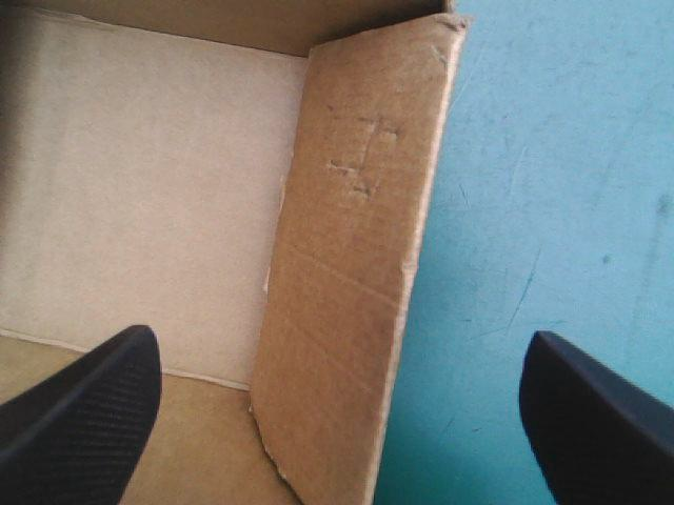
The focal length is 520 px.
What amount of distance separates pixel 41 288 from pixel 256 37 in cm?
17.7

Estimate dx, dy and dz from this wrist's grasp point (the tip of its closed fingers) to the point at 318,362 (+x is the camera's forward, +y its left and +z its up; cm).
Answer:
(7.8, 0.8, -2.0)

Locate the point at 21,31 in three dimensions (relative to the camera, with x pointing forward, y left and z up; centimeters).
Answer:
(28.2, 16.9, 10.6)

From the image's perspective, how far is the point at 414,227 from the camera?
0.161 m

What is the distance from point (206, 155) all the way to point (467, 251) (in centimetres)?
14.4

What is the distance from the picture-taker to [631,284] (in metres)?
0.257

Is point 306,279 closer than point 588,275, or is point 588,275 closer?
point 306,279

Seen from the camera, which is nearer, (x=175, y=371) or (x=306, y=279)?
(x=306, y=279)

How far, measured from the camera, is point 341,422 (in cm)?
17.9

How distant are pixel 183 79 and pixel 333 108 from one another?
103 mm

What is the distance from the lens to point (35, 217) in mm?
285

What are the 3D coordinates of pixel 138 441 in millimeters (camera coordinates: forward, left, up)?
(111, 42, -45)

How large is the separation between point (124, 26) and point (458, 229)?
0.671ft

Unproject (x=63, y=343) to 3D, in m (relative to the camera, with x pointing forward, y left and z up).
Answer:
(0.283, 0.147, -0.062)

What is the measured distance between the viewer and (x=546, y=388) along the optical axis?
109mm

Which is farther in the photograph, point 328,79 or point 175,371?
point 175,371

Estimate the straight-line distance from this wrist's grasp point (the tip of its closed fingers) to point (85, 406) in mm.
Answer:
55

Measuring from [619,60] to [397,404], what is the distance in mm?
204

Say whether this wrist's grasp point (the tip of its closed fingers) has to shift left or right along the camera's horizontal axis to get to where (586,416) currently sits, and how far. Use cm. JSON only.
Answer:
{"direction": "right", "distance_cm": 4.4}

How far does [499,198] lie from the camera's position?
263mm

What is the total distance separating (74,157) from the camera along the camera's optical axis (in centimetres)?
28.2

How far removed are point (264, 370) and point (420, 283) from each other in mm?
89

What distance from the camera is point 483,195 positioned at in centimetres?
26.4

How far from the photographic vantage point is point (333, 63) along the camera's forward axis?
219 mm

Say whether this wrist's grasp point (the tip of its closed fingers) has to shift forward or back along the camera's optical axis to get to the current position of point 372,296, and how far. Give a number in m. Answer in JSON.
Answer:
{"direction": "forward", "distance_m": 0.052}
